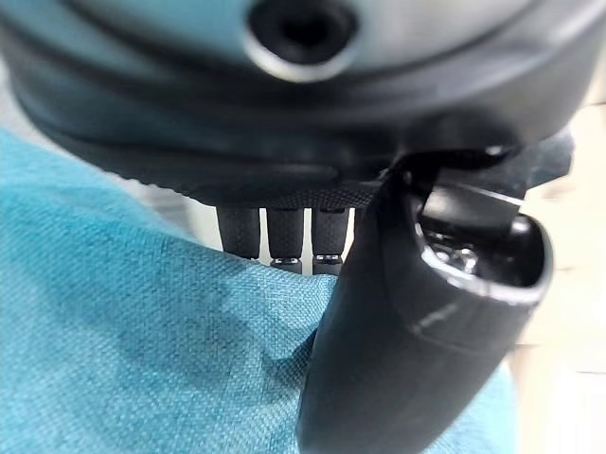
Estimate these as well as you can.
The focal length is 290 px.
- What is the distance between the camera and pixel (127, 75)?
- ~0.047 m
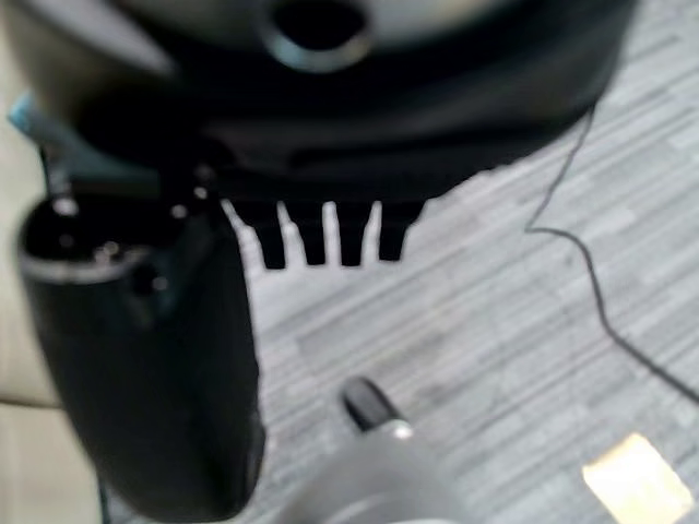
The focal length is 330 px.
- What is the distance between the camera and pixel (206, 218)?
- ~0.074 m
